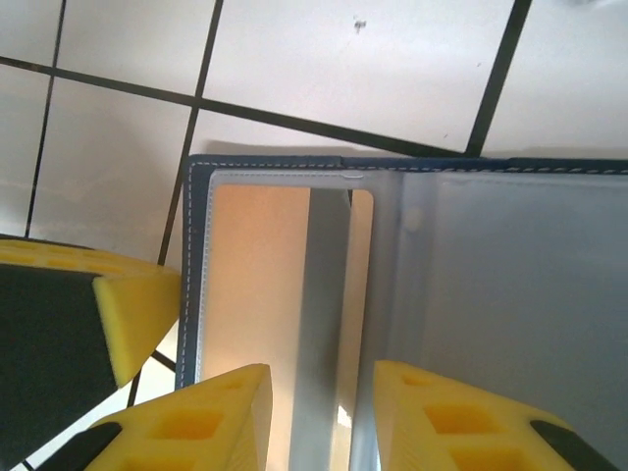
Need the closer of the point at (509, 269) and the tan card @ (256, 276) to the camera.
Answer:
The point at (509, 269).
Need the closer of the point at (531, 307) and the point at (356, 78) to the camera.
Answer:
The point at (531, 307).
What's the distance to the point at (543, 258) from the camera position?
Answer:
About 92 mm.
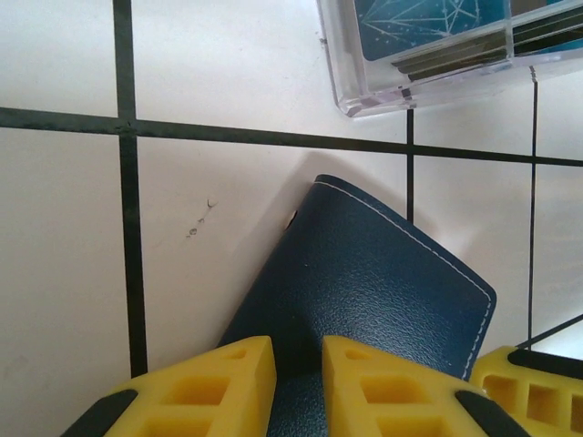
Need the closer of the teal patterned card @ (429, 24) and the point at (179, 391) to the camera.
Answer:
The point at (179, 391).
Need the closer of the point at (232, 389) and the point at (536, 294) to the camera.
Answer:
The point at (232, 389).
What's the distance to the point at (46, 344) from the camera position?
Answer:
About 78 mm.
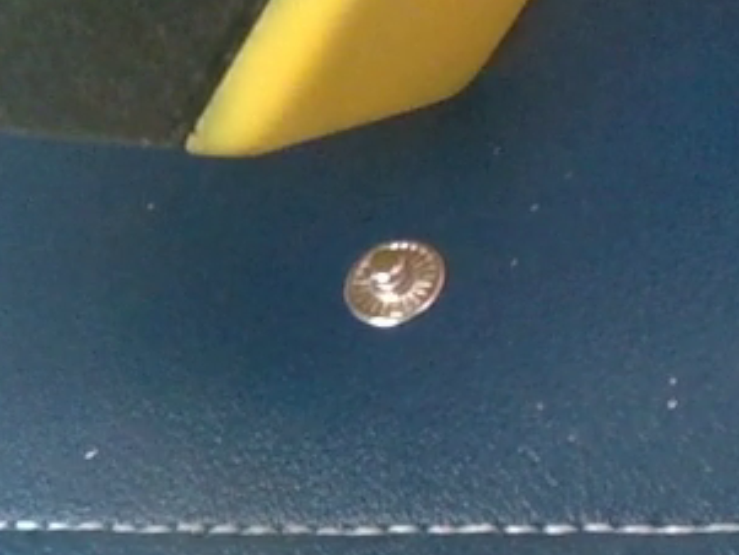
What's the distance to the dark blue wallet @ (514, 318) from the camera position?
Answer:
About 79 mm.
